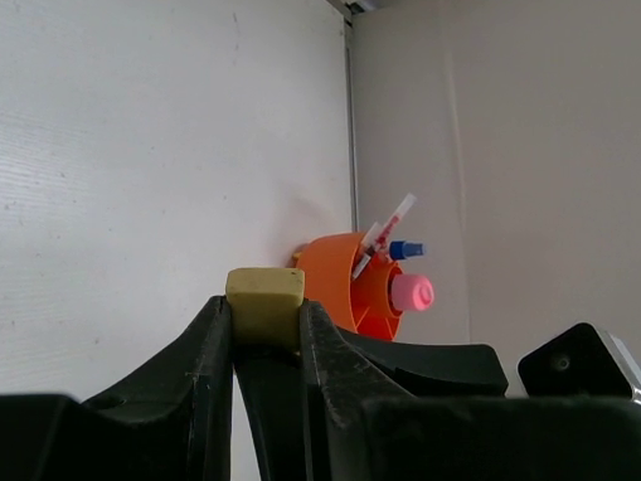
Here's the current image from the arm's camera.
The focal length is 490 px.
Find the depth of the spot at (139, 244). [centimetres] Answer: Somewhere near 41.5 centimetres.
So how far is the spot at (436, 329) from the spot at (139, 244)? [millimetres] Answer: My estimate is 515 millimetres.
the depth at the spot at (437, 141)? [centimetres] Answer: It's roughly 79.3 centimetres from the lens.
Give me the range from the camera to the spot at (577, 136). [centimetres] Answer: Maybe 69.3 centimetres.
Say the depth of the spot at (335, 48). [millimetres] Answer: The camera is 750 millimetres from the spot at (335, 48).
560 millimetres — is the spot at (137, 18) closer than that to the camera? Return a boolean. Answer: true
